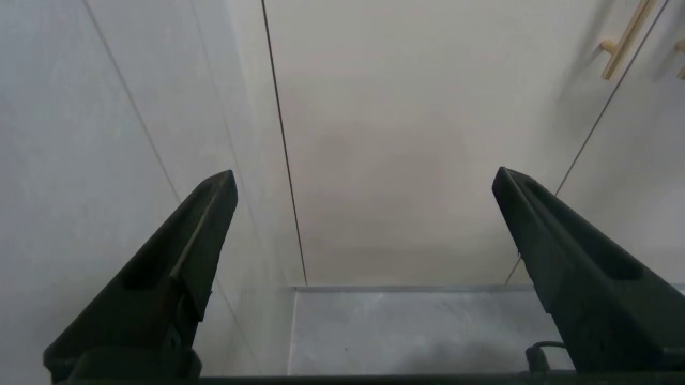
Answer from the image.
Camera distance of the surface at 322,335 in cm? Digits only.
72.1
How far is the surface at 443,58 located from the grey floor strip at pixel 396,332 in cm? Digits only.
55.4
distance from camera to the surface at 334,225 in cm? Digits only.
59.0
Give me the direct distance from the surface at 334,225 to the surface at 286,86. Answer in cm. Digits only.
25.8
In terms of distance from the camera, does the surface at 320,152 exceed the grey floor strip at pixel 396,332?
no
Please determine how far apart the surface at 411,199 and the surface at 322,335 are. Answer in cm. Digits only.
36.2
